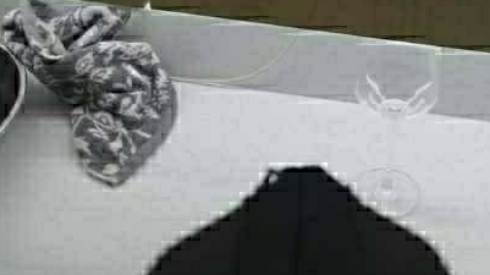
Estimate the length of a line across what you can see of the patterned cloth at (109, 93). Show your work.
Real size ≈ 18.0 cm
Endpoints: (55, 9), (149, 156)
Size in pixels = √((149 - 55)² + (156 - 9)²) = 174 px
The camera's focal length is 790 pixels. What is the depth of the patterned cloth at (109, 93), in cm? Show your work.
Depth = focal length × real size / size in pixels = 790 × 18.0 / 174 = 81.7 cm
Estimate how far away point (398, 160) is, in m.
0.83
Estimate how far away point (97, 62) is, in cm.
81.4
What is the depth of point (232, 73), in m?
0.90
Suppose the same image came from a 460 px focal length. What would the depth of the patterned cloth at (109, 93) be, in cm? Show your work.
Depth = focal length × real size / size in pixels = 460 × 18.0 / 174 = 47.6 cm
